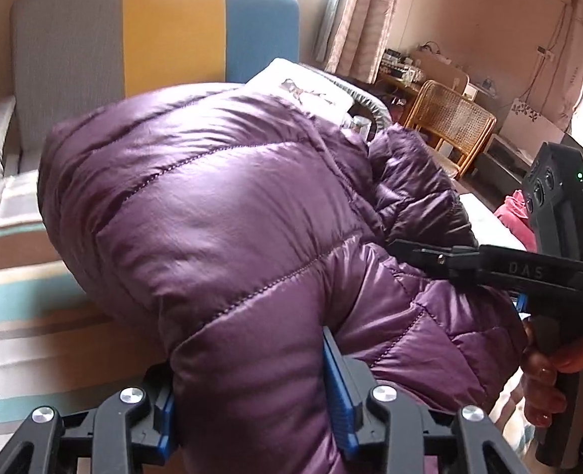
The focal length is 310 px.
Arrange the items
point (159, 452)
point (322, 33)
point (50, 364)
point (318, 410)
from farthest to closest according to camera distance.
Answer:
point (322, 33) > point (50, 364) > point (318, 410) > point (159, 452)

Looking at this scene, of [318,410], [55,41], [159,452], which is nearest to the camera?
[159,452]

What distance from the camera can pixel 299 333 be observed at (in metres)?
0.097

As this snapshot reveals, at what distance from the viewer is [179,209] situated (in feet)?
0.331

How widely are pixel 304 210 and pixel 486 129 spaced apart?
4.950ft

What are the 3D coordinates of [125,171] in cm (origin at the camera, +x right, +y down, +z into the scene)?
(-6.3, -2.7, 10.5)

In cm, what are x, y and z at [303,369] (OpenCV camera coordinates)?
(0.5, 4.1, 9.0)

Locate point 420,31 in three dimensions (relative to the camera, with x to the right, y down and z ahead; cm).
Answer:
(101.8, -154.5, 179.8)

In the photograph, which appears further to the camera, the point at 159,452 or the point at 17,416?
the point at 17,416

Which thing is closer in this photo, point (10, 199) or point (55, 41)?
point (10, 199)

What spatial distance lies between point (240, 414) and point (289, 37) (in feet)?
4.533

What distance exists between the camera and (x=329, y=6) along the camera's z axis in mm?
1315

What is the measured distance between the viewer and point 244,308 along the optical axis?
8.9cm

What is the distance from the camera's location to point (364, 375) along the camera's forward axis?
89 millimetres

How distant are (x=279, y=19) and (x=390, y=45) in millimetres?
1128

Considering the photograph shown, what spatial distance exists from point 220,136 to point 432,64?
2.323 metres

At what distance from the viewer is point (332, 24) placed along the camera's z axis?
1.347 meters

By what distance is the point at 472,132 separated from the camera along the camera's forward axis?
1.286 meters

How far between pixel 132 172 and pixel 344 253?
0.100 m

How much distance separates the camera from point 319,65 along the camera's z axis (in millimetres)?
1501

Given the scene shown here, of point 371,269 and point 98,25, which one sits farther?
point 98,25

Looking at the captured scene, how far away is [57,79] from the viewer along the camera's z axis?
0.643m

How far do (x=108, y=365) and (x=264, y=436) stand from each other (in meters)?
0.152
